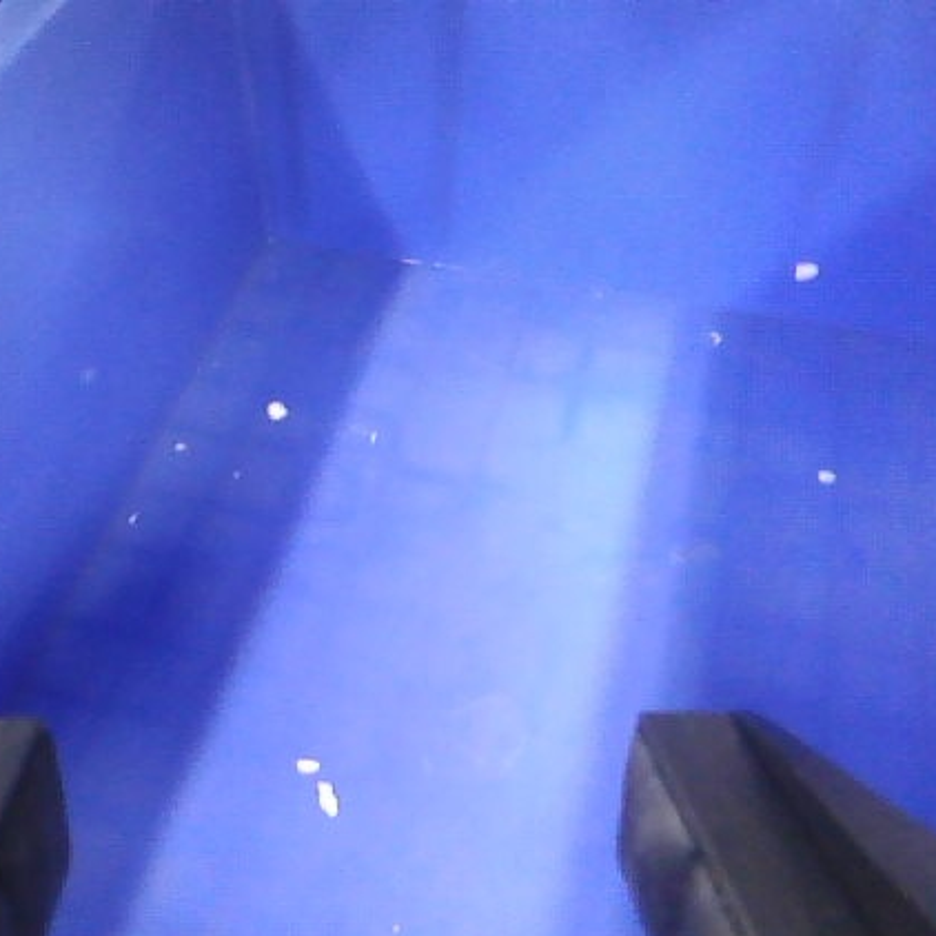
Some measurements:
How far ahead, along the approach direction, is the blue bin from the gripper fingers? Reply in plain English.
The fingertips would draw level with the blue bin after a forward move of 30.9 cm.

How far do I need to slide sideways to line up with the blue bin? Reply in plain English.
The left-right offset of the blue bin with respect to the end effector is 0.7 cm to the right.

